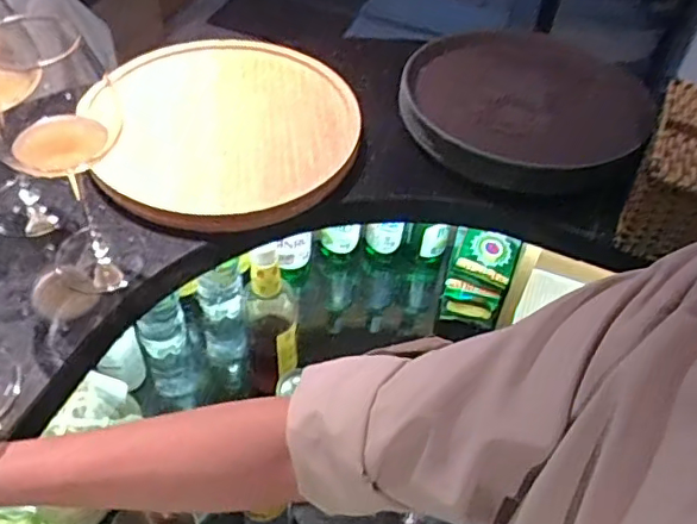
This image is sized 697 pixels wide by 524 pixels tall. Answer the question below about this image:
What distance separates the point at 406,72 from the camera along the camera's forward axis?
2.592 feet

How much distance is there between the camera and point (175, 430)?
452 mm

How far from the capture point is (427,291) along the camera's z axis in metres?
1.054

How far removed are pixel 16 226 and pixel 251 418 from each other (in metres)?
0.338

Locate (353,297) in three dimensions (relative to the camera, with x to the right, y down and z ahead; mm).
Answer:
(8, 55, 1056)

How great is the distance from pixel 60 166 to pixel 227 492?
0.866ft

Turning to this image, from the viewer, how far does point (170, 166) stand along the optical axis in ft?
2.054

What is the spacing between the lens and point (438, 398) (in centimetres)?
36.7

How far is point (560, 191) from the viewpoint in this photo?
64.7cm

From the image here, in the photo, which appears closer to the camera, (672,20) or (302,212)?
(302,212)

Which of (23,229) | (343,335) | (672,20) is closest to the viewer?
(23,229)

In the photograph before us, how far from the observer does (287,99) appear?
723 mm

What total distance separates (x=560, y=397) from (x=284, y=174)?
396 mm

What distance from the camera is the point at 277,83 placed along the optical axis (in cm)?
73.7

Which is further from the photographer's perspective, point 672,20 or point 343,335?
point 672,20

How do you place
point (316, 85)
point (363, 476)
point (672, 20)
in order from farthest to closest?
point (672, 20)
point (316, 85)
point (363, 476)

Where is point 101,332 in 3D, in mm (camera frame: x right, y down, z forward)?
(-207, 59, 564)

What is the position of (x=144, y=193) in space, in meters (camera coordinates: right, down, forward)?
(-0.186, -0.062, 0.614)

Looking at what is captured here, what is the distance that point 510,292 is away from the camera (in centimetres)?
87.0

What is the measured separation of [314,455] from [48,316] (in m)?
0.432

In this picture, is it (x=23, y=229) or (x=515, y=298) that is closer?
(x=23, y=229)

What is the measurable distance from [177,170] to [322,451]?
326 millimetres

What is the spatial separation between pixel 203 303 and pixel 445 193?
40.1cm
